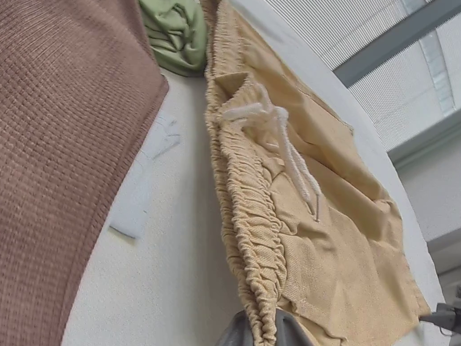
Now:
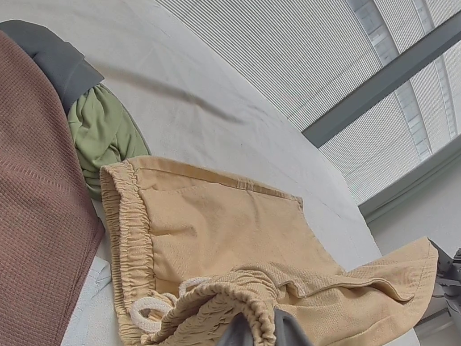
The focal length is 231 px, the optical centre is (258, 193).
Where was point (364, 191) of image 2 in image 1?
[384, 144]
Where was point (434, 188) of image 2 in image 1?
[455, 146]
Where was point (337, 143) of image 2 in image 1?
[359, 89]
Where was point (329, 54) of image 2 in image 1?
out of view
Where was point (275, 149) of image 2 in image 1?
[309, 80]
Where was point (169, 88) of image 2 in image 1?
out of view
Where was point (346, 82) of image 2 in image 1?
[372, 27]
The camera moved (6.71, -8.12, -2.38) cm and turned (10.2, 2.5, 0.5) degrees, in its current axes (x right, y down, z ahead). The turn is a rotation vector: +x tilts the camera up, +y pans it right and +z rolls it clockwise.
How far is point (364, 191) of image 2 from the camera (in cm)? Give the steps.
In image 1: (384, 144)
Lens distortion: too large to triangulate
Depth: about 200.3 cm
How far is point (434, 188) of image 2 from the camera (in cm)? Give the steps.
In image 1: (455, 146)
Lens distortion: too large to triangulate
Depth: about 175.9 cm
